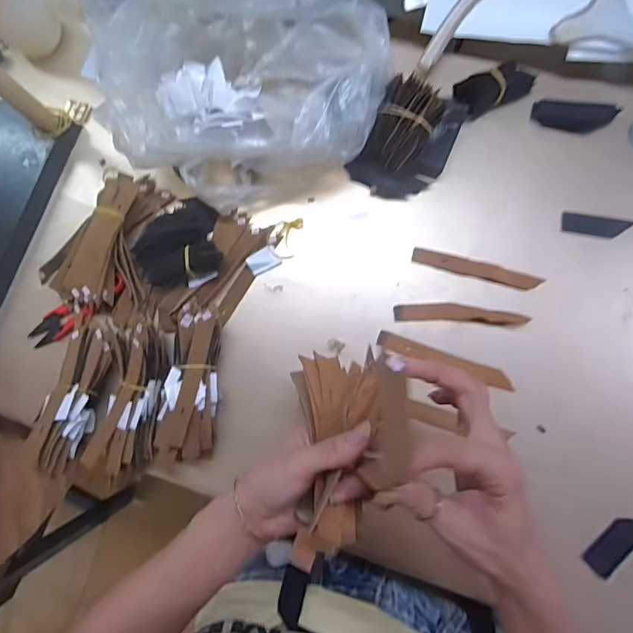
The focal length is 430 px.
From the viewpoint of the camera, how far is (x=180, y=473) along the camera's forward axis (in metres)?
0.425

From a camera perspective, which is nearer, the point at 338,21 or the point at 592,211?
the point at 338,21

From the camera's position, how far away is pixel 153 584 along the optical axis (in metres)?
0.347

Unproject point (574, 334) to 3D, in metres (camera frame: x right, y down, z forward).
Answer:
(0.244, 0.013, 0.444)

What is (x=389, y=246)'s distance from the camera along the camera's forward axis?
0.454m

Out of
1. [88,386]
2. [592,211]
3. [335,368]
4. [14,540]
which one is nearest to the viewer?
[335,368]

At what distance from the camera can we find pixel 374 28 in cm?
39.7

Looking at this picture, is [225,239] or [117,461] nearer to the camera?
[117,461]

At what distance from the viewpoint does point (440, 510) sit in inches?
11.24

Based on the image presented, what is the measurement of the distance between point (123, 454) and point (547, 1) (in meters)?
0.614

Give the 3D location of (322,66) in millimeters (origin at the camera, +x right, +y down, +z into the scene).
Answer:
(5, -251, 405)

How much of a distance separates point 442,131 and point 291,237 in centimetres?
18.9

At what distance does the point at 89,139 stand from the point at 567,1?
54.1 centimetres

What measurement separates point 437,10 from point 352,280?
1.005ft

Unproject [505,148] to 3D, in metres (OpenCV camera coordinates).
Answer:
(0.199, -0.181, 0.459)

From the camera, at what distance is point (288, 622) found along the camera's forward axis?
0.429 meters

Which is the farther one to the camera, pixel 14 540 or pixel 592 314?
pixel 14 540

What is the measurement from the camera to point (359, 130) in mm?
392

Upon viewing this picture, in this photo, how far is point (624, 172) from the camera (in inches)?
17.71

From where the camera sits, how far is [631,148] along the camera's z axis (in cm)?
45.1

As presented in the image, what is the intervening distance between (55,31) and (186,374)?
0.463 m

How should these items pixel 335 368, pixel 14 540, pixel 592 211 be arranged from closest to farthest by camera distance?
pixel 335 368, pixel 592 211, pixel 14 540

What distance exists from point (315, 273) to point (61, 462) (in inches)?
11.92
